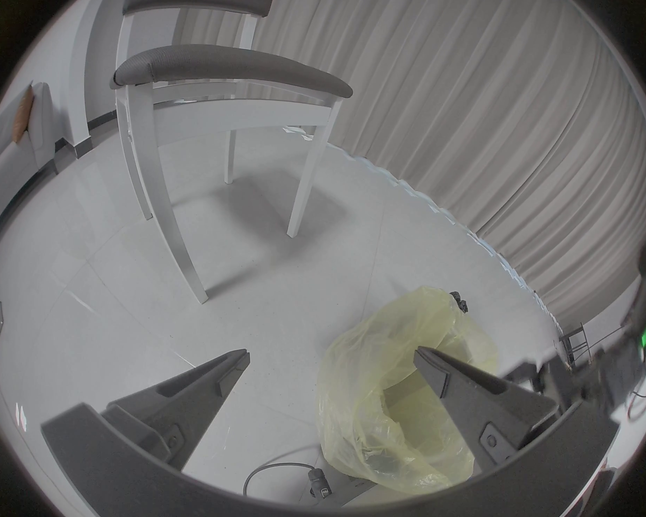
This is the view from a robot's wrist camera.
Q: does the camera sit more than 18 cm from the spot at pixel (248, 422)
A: Yes.
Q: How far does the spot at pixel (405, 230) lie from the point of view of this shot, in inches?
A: 34.5
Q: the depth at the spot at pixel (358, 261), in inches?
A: 24.7
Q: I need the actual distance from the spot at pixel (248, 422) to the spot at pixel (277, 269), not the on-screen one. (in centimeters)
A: 37.7
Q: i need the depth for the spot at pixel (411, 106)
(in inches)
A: 35.0
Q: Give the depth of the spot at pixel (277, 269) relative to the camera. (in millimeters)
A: 501
